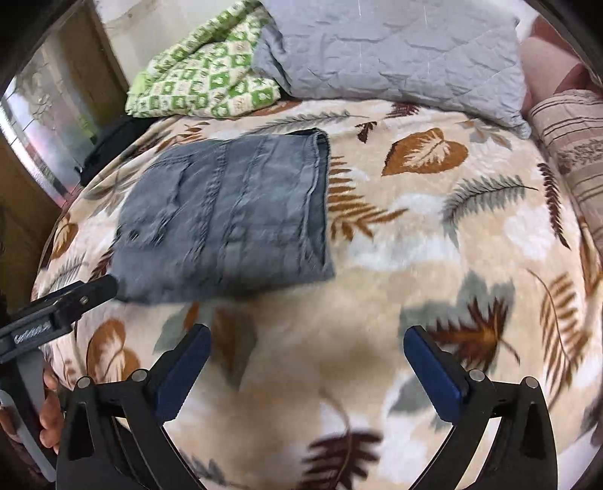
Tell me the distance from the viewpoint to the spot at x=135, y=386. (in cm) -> 5.5
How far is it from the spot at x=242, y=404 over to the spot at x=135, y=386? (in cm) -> 12.3
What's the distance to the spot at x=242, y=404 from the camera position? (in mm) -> 153
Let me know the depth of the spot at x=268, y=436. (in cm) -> 13.8
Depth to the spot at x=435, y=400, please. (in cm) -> 7.0
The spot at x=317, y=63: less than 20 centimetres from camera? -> no
